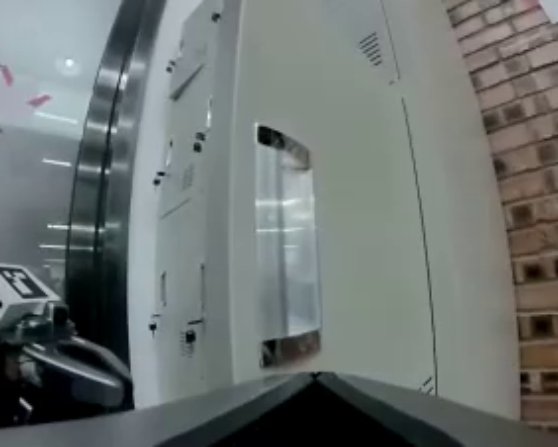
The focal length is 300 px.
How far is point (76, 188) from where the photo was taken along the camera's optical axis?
3.118 ft

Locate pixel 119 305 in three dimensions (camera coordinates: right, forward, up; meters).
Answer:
(-0.508, 0.887, -0.251)

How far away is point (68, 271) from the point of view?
0.892 metres

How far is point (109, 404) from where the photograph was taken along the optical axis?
9.05 inches

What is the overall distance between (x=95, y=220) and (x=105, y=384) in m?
0.870

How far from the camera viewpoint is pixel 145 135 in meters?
1.036

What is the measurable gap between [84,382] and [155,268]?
2.538 ft

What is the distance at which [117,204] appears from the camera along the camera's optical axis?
3.126 ft

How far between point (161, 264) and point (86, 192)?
37.3cm

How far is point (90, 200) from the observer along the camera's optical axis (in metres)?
0.960

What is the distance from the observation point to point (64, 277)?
0.886 m

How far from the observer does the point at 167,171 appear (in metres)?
0.991

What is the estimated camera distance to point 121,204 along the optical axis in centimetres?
95.7

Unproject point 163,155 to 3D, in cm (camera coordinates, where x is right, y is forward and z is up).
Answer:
(-41.5, 104.7, 24.4)

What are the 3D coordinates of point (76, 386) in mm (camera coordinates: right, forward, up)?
(-187, 227, -142)
